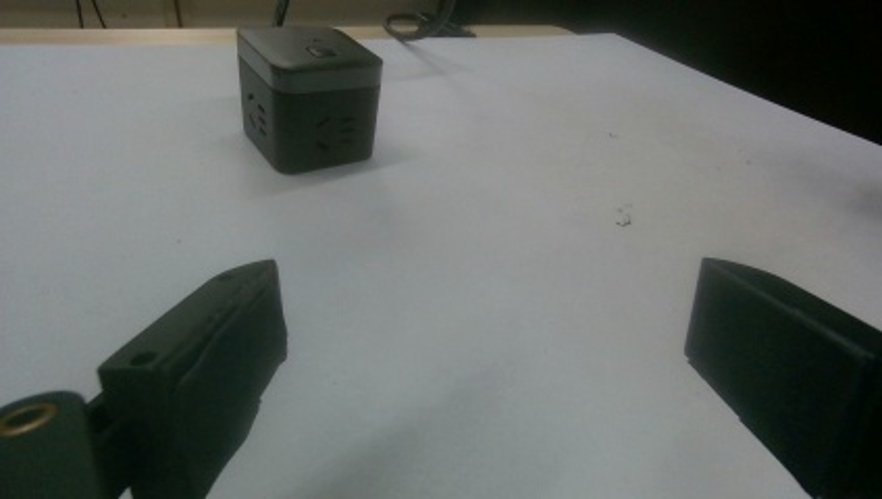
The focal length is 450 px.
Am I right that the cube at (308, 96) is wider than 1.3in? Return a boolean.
True
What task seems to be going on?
The gripper is open over the table, perhaps about to reach for the power socket block, but no clear action is visible yet.
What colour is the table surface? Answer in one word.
White
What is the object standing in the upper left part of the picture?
It is a cube-shaped power strip with sockets on its sides.
